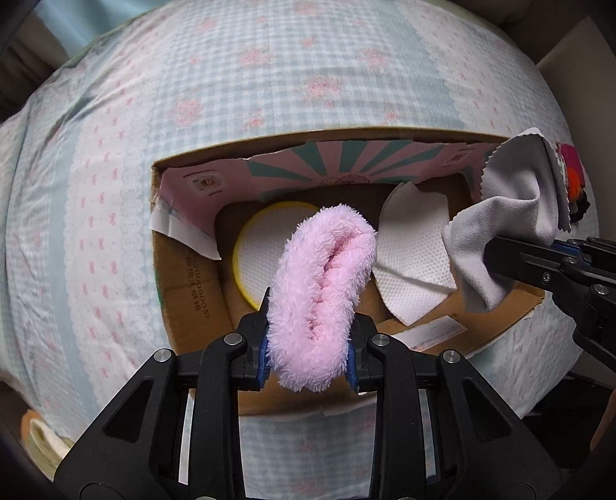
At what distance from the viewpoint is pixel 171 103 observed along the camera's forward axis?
0.785 ft

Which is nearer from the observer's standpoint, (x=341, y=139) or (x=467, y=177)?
(x=341, y=139)

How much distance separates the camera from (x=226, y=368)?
61 mm

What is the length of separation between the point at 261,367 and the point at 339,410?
0.102 metres

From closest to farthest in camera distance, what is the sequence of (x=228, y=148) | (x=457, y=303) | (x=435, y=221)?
(x=228, y=148)
(x=457, y=303)
(x=435, y=221)

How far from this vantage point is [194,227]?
0.170 meters

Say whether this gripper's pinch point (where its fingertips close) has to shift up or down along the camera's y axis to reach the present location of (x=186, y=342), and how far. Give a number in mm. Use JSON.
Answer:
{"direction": "down", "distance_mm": 36}

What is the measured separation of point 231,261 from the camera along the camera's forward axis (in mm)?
214

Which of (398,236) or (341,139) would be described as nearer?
(341,139)

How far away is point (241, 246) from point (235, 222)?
1.07 inches

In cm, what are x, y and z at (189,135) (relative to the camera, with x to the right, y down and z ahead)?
(-14.0, -11.8, 23.6)

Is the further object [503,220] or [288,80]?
[288,80]

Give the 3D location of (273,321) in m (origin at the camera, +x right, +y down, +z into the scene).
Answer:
(-0.012, 0.030, 0.078)

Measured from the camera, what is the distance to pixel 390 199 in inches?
8.90

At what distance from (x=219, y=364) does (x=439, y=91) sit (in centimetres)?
39.1

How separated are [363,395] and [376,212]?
0.169 meters

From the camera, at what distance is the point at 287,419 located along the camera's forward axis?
122 mm

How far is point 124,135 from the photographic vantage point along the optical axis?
23.2cm

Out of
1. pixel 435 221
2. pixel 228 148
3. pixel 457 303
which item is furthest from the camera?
pixel 435 221

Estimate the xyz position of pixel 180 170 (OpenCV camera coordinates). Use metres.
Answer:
(-0.088, -0.044, 0.141)

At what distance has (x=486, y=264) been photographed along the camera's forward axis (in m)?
0.095

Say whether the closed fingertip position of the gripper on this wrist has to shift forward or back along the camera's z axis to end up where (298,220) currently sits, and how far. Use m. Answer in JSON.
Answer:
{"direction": "forward", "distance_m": 0.081}

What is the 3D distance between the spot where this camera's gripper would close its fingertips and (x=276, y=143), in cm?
9.6

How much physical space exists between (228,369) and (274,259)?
5.79 inches

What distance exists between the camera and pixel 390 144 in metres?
0.156

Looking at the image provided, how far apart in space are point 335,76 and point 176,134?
8.31 inches

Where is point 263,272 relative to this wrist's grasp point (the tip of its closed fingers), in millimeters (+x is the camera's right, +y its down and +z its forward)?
(-40, -2, 75)
